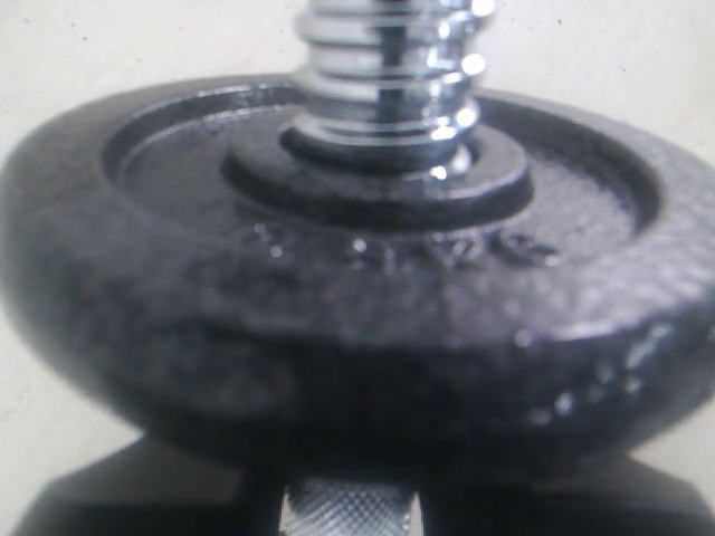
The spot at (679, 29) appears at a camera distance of 235 mm.
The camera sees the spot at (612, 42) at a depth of 230 mm.
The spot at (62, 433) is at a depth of 193 mm.
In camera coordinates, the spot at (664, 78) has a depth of 232 mm.
